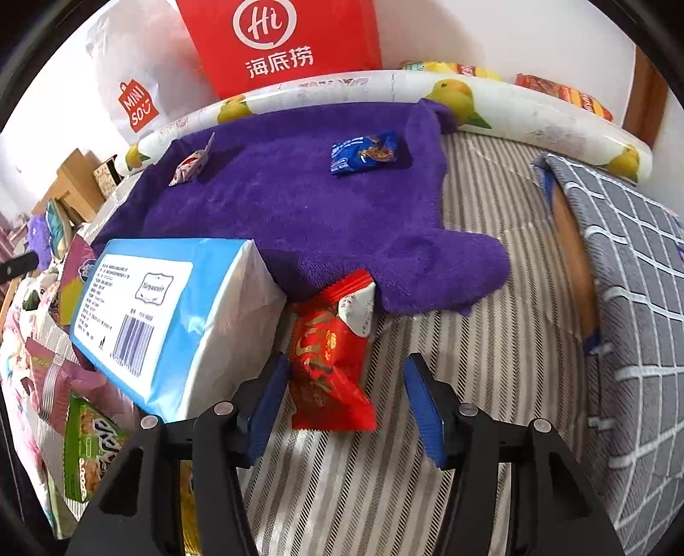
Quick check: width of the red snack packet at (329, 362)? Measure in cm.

3.6

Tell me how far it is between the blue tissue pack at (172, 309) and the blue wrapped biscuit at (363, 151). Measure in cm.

18.1

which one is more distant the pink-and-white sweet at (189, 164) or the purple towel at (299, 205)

pink-and-white sweet

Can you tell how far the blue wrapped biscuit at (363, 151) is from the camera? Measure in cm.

19.5

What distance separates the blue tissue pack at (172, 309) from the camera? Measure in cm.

9.2

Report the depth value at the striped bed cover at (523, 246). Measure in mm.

153

